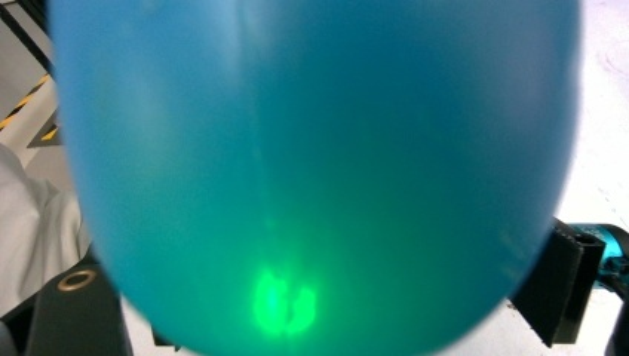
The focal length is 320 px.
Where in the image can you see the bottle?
[312,171]

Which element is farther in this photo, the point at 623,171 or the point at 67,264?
the point at 67,264

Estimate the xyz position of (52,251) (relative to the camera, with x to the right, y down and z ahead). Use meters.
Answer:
(-0.267, 0.076, 0.327)

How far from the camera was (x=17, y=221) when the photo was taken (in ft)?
1.033

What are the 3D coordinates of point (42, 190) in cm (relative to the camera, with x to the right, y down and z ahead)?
(-33.0, 1.6, 38.9)

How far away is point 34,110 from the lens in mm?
1530

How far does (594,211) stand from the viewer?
0.562 feet

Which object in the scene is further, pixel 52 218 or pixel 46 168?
pixel 46 168

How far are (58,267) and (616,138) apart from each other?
0.472 m

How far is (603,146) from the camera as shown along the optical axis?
19.4cm

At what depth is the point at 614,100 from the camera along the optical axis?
213mm

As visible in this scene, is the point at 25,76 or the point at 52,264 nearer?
the point at 52,264

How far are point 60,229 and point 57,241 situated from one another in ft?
0.055

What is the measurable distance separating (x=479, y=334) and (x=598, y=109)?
174mm

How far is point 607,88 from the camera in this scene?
0.720ft

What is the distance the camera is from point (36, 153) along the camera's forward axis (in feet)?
4.326

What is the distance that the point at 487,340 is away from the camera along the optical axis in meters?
0.145

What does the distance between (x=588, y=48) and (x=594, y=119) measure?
0.080 metres
